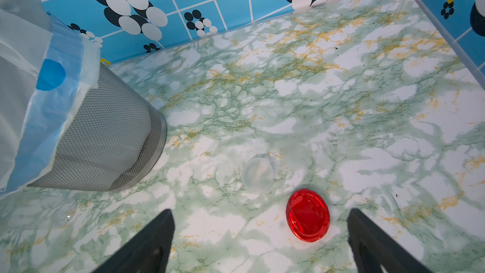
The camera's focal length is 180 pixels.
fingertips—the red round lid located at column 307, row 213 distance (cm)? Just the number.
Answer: 19.7
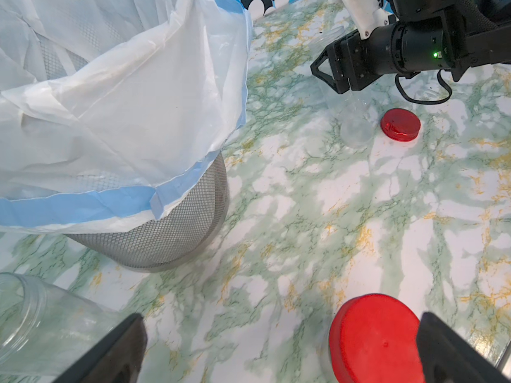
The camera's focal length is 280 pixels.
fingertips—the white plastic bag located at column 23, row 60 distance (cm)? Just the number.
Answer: 35.5
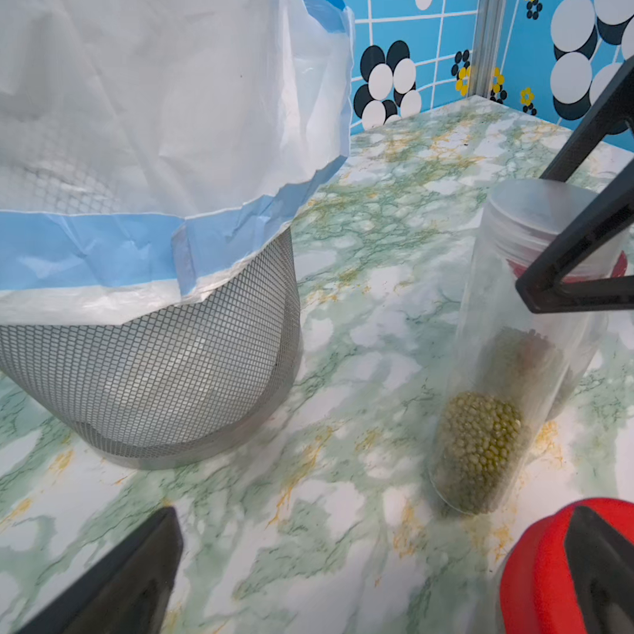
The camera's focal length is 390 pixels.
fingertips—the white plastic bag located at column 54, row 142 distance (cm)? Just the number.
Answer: 14.4
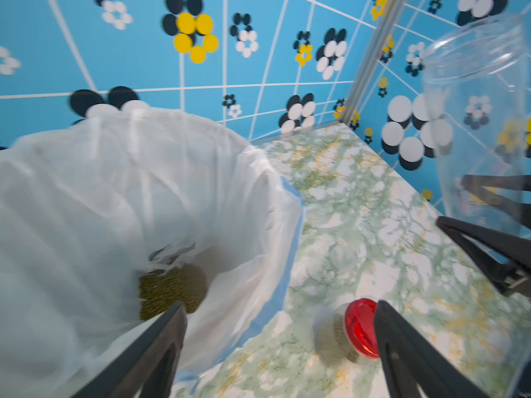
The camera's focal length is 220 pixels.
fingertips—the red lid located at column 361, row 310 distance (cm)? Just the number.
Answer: 26.1
